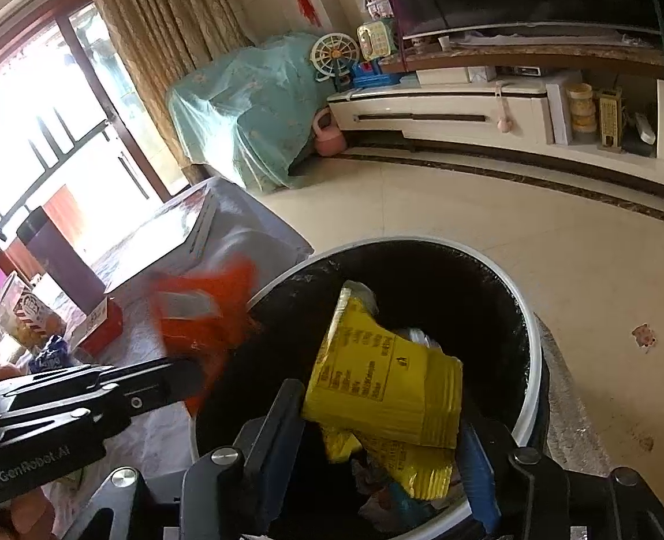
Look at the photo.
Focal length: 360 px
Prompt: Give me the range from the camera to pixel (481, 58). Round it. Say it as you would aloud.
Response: Ninety-six centimetres

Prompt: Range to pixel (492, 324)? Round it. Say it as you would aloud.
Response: Eighteen centimetres

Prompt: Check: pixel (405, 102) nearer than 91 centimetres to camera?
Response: Nope

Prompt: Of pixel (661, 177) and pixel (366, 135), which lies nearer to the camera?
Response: Pixel (661, 177)

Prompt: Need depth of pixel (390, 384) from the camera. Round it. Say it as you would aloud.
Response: Nine centimetres

